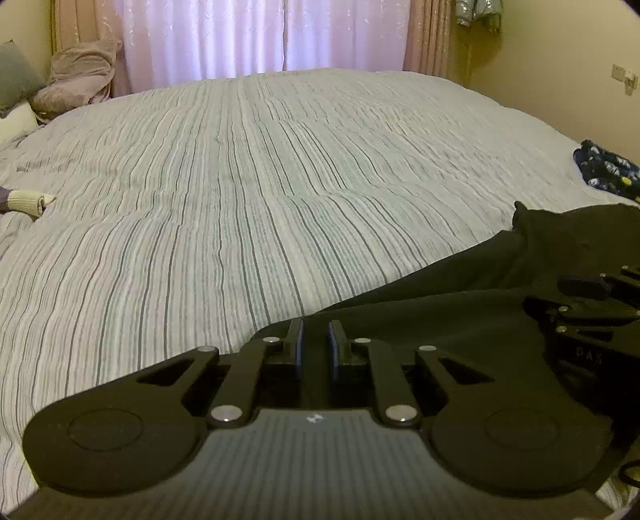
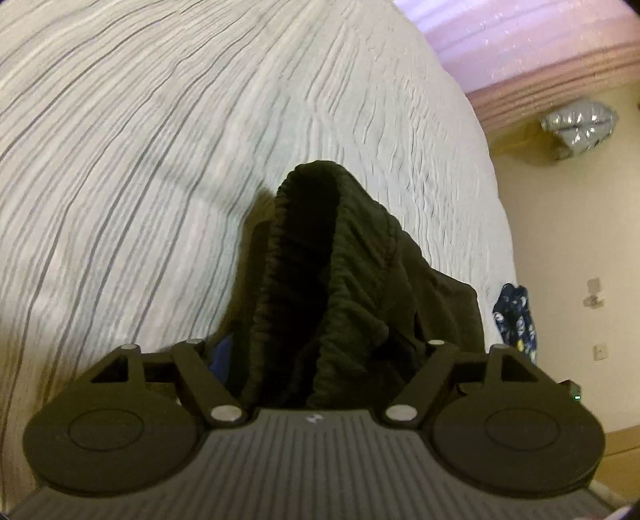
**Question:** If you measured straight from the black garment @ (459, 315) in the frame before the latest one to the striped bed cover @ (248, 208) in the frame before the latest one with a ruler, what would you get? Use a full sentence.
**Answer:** The black garment @ (459, 315) in the frame before the latest one and the striped bed cover @ (248, 208) in the frame before the latest one are 8.9 in apart.

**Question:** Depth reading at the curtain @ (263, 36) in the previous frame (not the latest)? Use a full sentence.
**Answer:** The camera is separated from the curtain @ (263, 36) in the previous frame (not the latest) by 53.2 in.

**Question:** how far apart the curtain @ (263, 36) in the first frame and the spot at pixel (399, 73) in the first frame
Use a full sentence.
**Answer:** The vector from the curtain @ (263, 36) in the first frame to the spot at pixel (399, 73) in the first frame has a length of 32.4 in.

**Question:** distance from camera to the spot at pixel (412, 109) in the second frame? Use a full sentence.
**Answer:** The spot at pixel (412, 109) in the second frame has a depth from the camera of 17.7 in.

